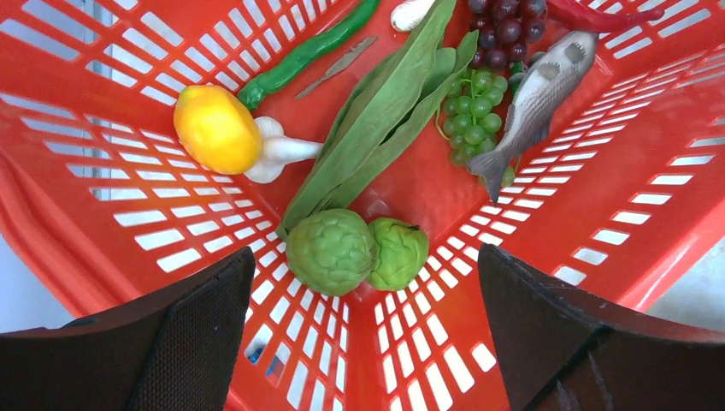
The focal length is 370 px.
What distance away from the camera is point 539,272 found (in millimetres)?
111

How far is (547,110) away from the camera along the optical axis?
351 mm

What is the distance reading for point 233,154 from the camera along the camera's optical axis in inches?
12.46

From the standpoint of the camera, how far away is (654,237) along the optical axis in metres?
0.18

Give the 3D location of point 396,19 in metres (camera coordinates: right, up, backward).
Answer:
(0.027, 0.184, -0.364)

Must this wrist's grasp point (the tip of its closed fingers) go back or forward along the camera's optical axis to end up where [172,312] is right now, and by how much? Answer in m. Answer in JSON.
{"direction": "back", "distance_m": 0.064}

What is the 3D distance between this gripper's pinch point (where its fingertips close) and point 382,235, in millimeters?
182

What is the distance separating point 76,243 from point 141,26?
152 mm

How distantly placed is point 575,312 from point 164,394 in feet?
0.30

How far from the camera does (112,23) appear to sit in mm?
217

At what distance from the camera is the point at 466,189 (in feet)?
1.28

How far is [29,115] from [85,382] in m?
0.19

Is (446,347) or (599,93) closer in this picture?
(446,347)

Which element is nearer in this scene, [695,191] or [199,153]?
[695,191]

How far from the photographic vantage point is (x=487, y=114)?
349mm

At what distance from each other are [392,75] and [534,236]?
6.98 inches

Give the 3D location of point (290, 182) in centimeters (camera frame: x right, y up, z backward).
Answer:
(-8.1, 2.4, -38.4)

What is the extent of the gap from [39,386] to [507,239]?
0.28 metres

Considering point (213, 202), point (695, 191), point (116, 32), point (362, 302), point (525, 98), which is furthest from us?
point (362, 302)

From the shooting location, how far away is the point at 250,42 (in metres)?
0.33

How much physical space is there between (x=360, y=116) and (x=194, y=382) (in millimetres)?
266

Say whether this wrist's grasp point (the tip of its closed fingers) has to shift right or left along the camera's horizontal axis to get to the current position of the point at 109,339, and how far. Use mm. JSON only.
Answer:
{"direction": "left", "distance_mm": 46}

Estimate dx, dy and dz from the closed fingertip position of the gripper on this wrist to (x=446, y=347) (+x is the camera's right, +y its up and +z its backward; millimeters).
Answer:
(49, -70, -82)

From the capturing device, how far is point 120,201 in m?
0.19

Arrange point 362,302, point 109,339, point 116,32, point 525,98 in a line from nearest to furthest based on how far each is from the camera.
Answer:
point 109,339 < point 116,32 < point 525,98 < point 362,302

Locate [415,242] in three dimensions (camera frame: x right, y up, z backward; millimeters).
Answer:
(43, -33, -333)

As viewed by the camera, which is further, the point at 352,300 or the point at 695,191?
the point at 352,300
